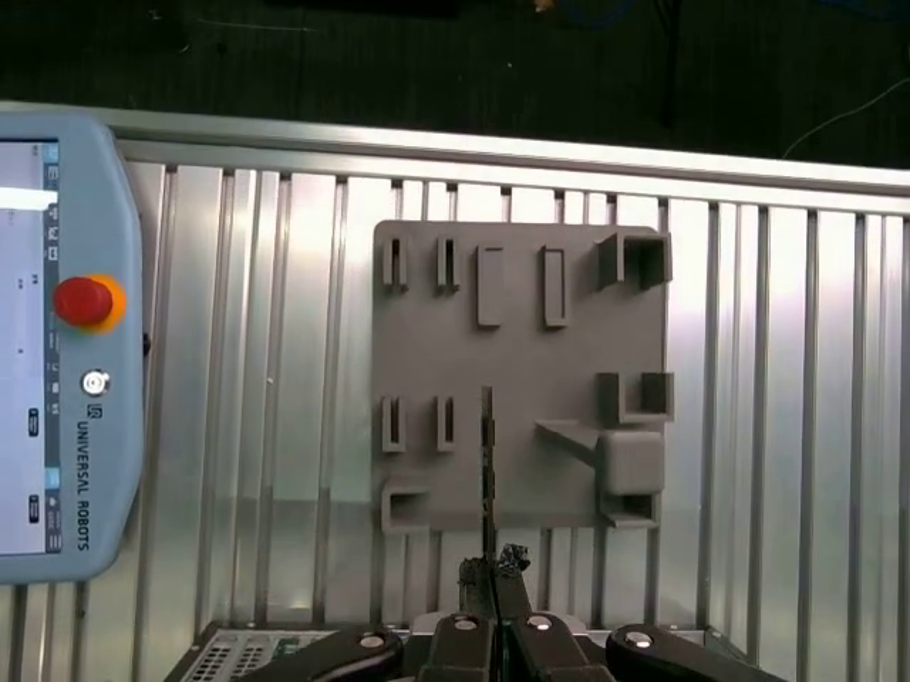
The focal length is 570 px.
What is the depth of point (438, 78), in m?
1.201
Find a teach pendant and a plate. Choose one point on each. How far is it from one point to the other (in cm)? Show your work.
Teach pendant: pixel (64, 357), depth ≈ 34.7 cm
Plate: pixel (519, 357), depth ≈ 40.0 cm
Difference in the image plane ≈ 28.9 cm
Depth difference = 40.0 - 34.7 = 5.3 cm
Total distance = sqrt(difference in the image plane^2 + depth difference^2) = sqrt(28.9^2 + 5.3^2) = 29.4 cm
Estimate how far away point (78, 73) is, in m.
1.150
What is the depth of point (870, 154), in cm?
129.2
